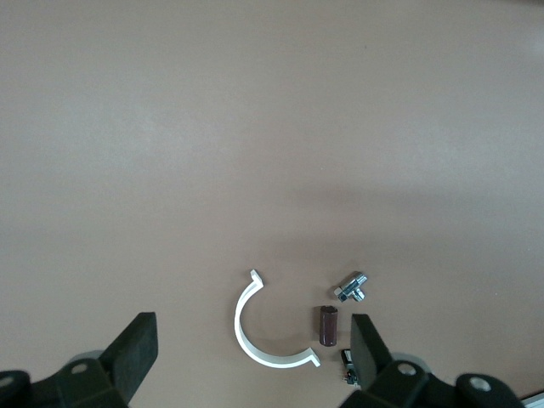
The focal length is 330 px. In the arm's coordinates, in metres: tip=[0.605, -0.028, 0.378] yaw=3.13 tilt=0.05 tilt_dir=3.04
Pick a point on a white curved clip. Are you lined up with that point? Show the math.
White curved clip: at (276, 361)
Going straight down, the gripper lands at: (256, 224)
Gap right in the image ≈ 0.030 m
Gap up in the image ≈ -0.239 m
Image right, in the arm's axes = (cos(yaw), sin(yaw)) = (cos(3.13), sin(3.13)) = (-1.000, 0.012)
Image up, in the arm's axes = (-sin(yaw), cos(yaw)) = (-0.012, -1.000)
Move = gap right × image right + gap up × image up = 0.030 × (-1.000, 0.012) + (-0.239) × (-0.012, -1.000) = (-0.027, 0.239) m
Goal = tip + move = (0.605, -0.028) + (-0.027, 0.239) = (0.578, 0.211) m
Length of the move = √((-0.027)² + 0.239²) = 0.241 m
Lined up (within 0.02 m)? 0.241 ≥ 0.02, so no
